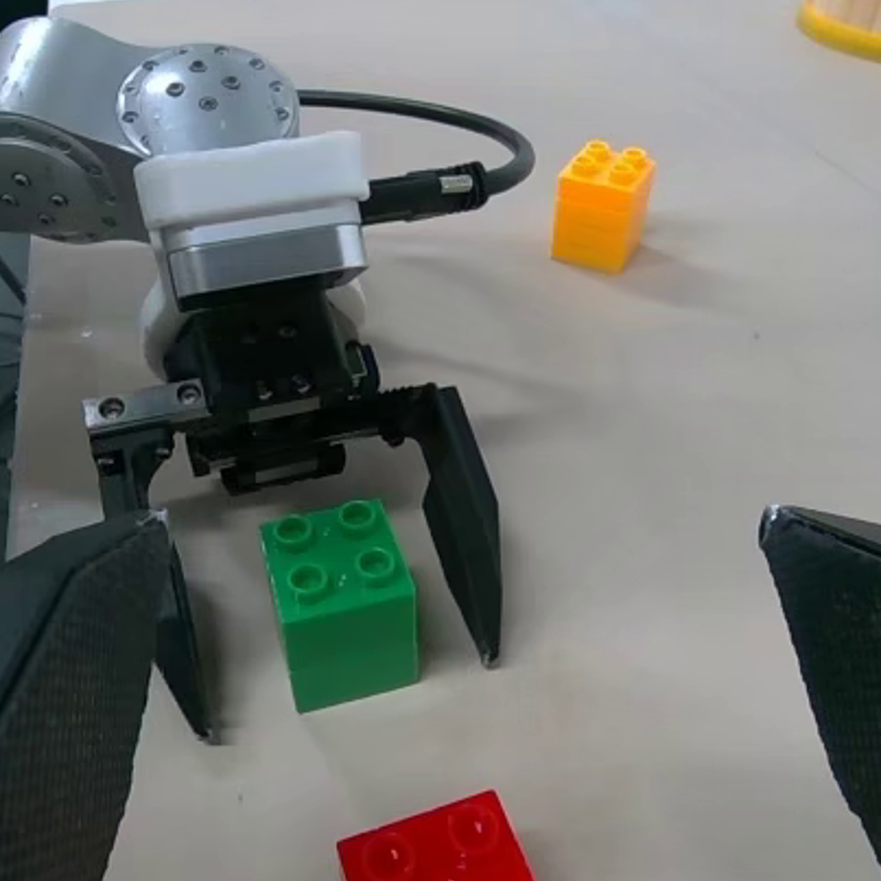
### Please, the length of the green cube at 339,573? Measure in mm. Tell me briefly.
close to 45 mm

### Could you tell me the width of the green cube at 339,573? Measure in mm. Tell me briefly.
29 mm or so.

### Camera-to-green cube at 339,573 range? Measure in mm. Tell me briefly.
191 mm from the camera.

